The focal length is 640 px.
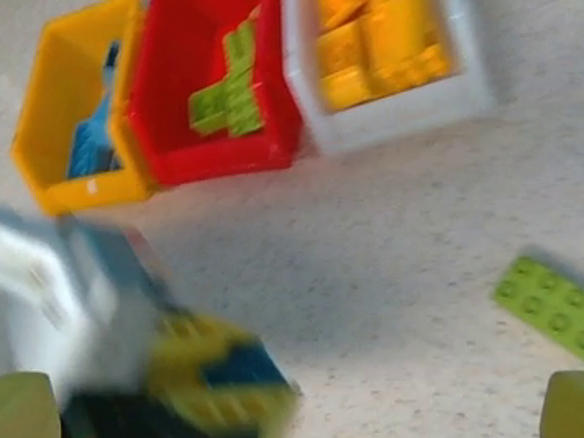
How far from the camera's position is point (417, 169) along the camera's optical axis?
440 millimetres

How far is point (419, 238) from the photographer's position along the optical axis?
42.3 cm

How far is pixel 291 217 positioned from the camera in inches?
18.80

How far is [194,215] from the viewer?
523 mm

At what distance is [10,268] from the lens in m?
0.209

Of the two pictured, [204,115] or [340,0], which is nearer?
[340,0]

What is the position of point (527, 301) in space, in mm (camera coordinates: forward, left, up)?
(356, -129, -44)

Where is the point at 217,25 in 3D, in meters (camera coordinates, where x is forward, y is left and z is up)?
(0.577, 0.069, 0.178)

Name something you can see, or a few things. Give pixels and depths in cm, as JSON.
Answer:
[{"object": "yellow bin", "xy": [56, 117], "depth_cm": 58.0}, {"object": "red bin", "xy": [228, 158], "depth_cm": 47.4}]

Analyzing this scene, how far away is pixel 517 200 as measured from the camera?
0.399m

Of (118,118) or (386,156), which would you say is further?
(118,118)

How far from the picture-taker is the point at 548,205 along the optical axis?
0.389 m

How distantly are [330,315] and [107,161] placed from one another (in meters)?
0.263

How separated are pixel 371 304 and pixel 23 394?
1.154ft

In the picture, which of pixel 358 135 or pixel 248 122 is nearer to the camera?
pixel 358 135

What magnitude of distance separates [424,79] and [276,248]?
16.1cm

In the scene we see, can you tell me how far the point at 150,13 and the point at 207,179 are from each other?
0.144 metres

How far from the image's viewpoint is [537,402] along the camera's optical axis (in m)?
0.358
